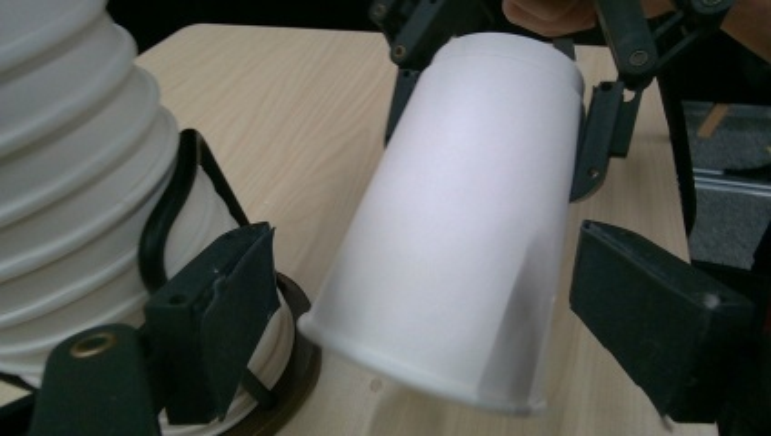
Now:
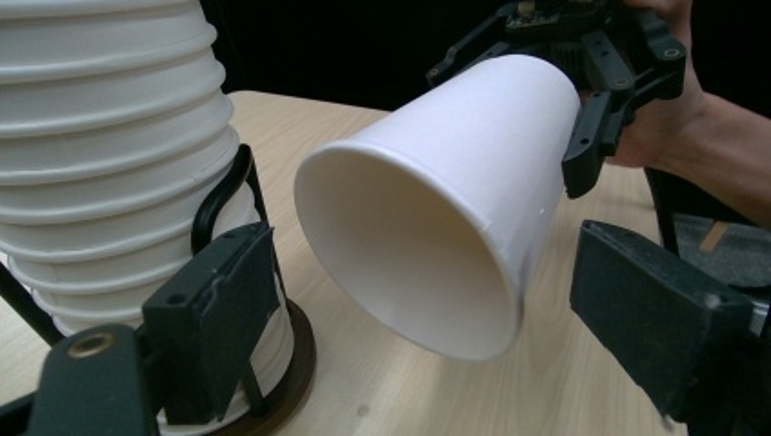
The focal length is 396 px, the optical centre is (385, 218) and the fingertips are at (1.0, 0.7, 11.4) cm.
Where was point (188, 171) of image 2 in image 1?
[115, 195]
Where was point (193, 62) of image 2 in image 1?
[90, 39]
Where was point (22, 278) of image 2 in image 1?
out of view
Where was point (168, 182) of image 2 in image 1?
[91, 215]
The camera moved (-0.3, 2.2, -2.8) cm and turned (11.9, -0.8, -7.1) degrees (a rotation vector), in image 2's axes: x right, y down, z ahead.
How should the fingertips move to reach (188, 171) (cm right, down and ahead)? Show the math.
In image 1: (115, 195)
Lens distortion: small
Corrected for the turn = (115, 195) rotated by (-11.9, 0.8, 7.1) degrees = (123, 244)
Parallax in y = 244 - 171 = 73 px
Pixels from centre = 244 - 218 = 26 px
Depth = (focal length * move down - pixels from centre * move ahead) / parallax = (396 * 2.2 - 26 * (-2.8)) / 73 = (871.2 - (-72.8)) / 73 = 944 / 73 = 12.9 cm
Right of the camera = (x - centre x) * depth / focal length = (188 - 385) * 12.9 / 396 = -6.4 cm
Down from the camera = (y - centre y) * depth / focal length = (171 - 218) * 12.9 / 396 = -1.5 cm
Offset = (right, down, depth) - fingertips = (-6.4, -1.5, 12.9) - (1.0, 0.7, 11.4) = (-7.4, -2.2, 1.5) cm
Between the fingers? no
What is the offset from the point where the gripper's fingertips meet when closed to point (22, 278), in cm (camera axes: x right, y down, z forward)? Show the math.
In image 1: out of view, so can't triangulate
Depth ~ 13.2 cm
Right of the camera = (x - centre x) * depth / focal length = (22 - 385) * 13.2 / 396 = -12.1 cm
Down from the camera = (y - centre y) * depth / focal length = (278 - 218) * 13.2 / 396 = 2.0 cm
Offset = (right, down, depth) - fingertips = (-12.1, 2.0, 13.2) - (1.0, 0.7, 11.4) = (-13.1, 1.3, 1.8) cm
Between the fingers? no
